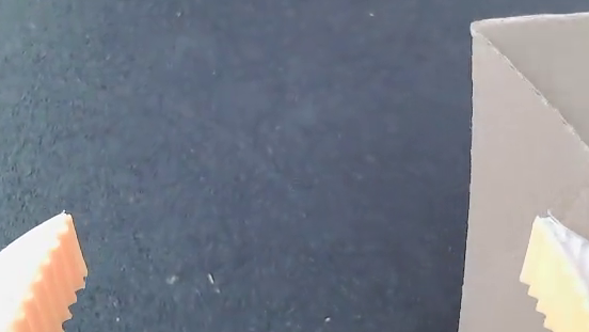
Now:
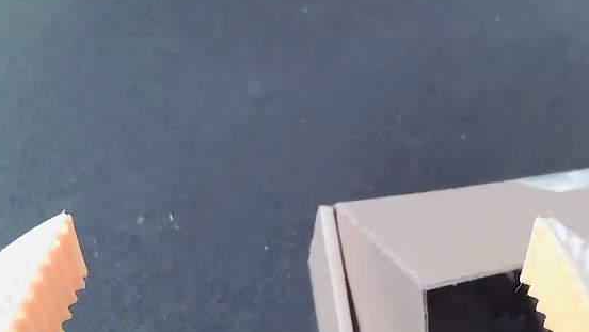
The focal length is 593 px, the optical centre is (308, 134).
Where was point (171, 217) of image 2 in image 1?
[210, 278]
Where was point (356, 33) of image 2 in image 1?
[431, 47]
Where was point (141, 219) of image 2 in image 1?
[173, 279]
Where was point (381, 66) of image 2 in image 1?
[460, 91]
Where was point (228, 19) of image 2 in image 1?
[278, 21]
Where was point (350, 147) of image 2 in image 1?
[426, 194]
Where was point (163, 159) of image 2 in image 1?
[199, 202]
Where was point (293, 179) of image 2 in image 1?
[360, 233]
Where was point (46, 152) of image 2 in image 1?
[51, 184]
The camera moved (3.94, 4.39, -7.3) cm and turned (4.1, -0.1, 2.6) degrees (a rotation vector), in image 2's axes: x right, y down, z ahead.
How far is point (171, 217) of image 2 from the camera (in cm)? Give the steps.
In image 1: (210, 278)
Lens distortion: small
Without the rotation = (210, 278) rotated by (-4.1, 0.1, -2.6) degrees = (217, 328)
Disparity in y = 328 - 217 = 111 px
Pixels from centre = 328 - 134 = 194 px
Depth = (focal length * move down - pixels from centre * move ahead) / disparity = (593 * 4.39 - 194 * (-7.3)) / 111 = (2603.27 - (-1416.2)) / 111 = 4019.47 / 111 = 36.2 cm
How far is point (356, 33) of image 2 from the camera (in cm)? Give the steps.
In image 1: (431, 47)
Lens distortion: small
Without the rotation = (431, 47) rotated by (-4.1, 0.1, -2.6) degrees = (428, 84)
Disparity in x = 428 - 356 = 72 px
Pixels from centre = 428 - 308 = 120 px
Depth = (focal length * move right - pixels from centre * move ahead) / disparity = (593 * 3.94 - 120 * (-7.3)) / 72 = (2336.42 - (-876)) / 72 = 3212.42 / 72 = 44.6 cm
